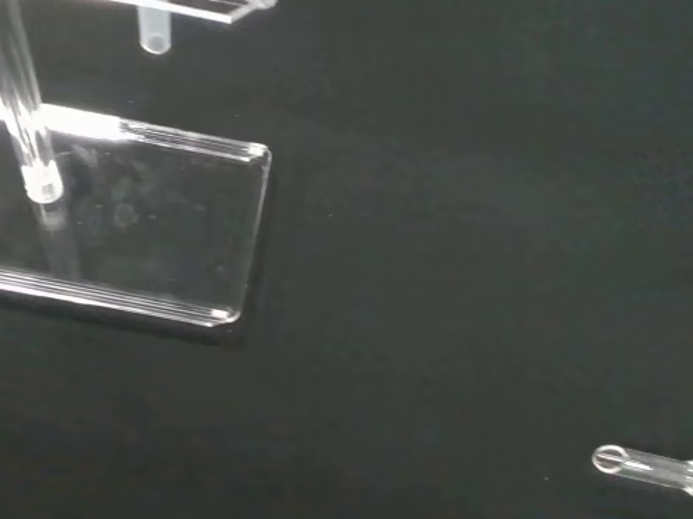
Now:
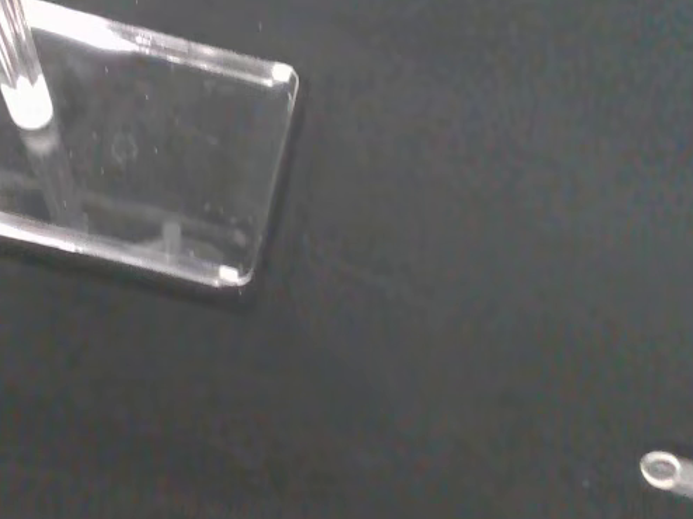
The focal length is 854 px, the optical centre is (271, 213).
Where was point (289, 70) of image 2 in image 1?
[263, 147]
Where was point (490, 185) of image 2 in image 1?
[441, 232]
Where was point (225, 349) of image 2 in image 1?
[219, 380]
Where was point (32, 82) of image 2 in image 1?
[46, 164]
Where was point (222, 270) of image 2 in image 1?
[213, 312]
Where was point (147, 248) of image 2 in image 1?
[147, 297]
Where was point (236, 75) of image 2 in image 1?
[217, 154]
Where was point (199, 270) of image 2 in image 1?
[193, 313]
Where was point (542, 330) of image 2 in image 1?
[496, 350]
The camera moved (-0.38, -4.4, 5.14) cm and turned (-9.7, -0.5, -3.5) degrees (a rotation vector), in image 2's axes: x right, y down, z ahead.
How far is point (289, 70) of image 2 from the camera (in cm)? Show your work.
Match in image 1: (263, 147)
Lens distortion: small
With the camera's turn undone = (263, 147) rotated by (9.7, 0.5, 3.5) degrees = (279, -2)
Shift in y = -2 - 70 = -72 px
Pixels from centre = -2 - 213 = -215 px
Depth = (focal length * move down - pixels from centre * move ahead) / shift = (854 * (-4.4) - (-215) * 5.14) / (-72) = (-3757.6 - (-1105.1)) / (-72) = -2652.5 / (-72) = 36.8 cm
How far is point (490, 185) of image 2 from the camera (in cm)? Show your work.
Match in image 1: (441, 232)
Lens distortion: small
With the camera's turn undone = (441, 232) rotated by (9.7, 0.5, 3.5) degrees = (453, 97)
Shift in y = 97 - 185 = -88 px
Pixels from centre = 97 - 213 = -116 px
Depth = (focal length * move down - pixels from centre * move ahead) / shift = (854 * (-4.4) - (-116) * 5.14) / (-88) = (-3757.6 - (-596.24)) / (-88) = -3161.36 / (-88) = 35.9 cm
